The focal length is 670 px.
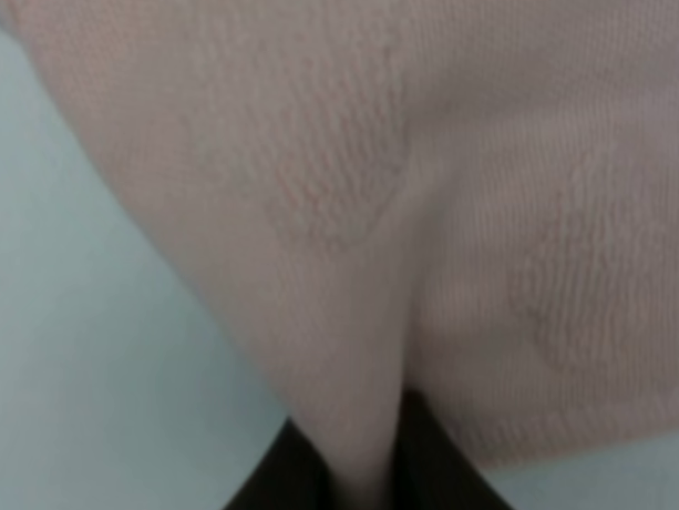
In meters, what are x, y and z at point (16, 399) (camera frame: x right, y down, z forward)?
(-0.061, 0.027, 0.129)

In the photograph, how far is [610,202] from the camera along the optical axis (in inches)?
4.47

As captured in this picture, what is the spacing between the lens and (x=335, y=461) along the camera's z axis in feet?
0.317

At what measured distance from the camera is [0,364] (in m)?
0.127

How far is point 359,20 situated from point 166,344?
0.066m

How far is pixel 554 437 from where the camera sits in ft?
0.403

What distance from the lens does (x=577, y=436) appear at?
0.406 ft

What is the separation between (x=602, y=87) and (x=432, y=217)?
34 mm

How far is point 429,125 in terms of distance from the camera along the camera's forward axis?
0.109m

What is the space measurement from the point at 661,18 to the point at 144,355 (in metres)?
0.104

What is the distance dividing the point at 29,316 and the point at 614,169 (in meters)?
0.105

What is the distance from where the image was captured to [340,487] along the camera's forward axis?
95mm

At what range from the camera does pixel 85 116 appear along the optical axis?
11.2cm

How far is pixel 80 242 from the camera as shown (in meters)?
0.119

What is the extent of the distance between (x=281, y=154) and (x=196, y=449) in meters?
0.062

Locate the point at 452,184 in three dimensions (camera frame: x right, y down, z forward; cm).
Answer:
(1.9, -1.2, 11.3)

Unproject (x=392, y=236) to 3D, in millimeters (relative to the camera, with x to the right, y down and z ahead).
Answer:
(9, -3, 112)

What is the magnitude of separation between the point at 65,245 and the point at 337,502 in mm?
64
